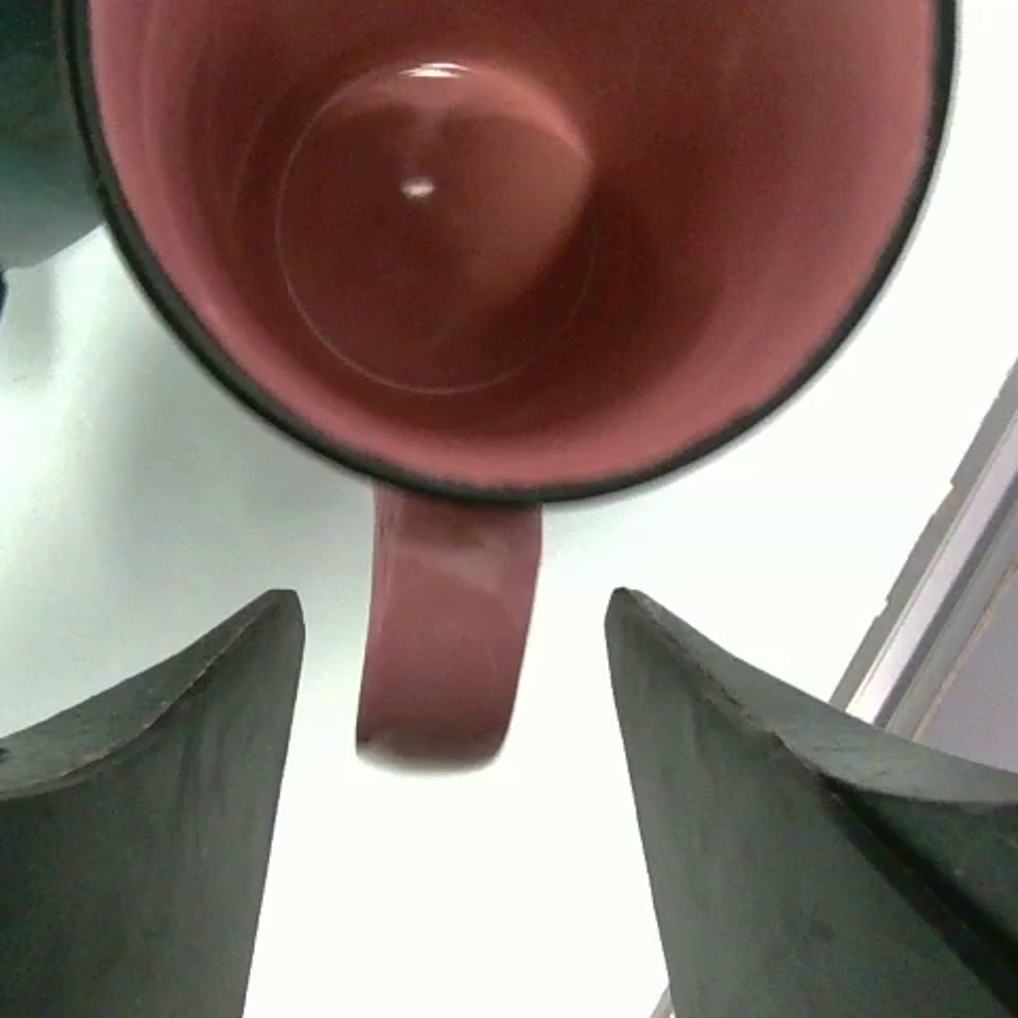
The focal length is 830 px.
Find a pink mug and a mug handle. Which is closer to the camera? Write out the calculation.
Pink mug: pixel (514, 253), depth ≈ 18.4 cm
Mug handle: pixel (457, 567), depth ≈ 9.4 cm
Comparison: 9.4 < 18.4
Closer: mug handle
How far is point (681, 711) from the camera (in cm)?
10.5
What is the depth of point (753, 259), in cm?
11.0
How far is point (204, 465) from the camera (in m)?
0.196
